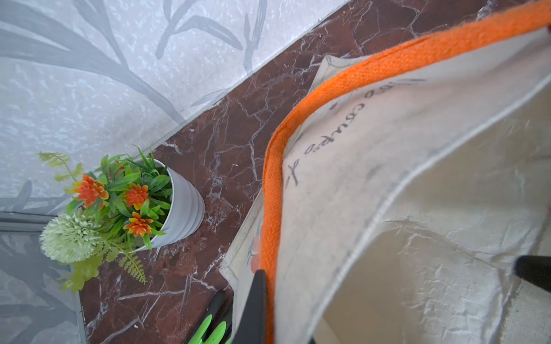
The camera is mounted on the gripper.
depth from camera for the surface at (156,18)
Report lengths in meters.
0.311m
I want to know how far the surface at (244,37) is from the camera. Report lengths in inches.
16.3in
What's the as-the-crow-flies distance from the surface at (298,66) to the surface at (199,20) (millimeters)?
210mm
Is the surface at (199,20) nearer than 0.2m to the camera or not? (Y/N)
N
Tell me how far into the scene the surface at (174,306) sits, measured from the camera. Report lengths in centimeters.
34.1cm
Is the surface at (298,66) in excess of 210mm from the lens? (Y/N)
Y
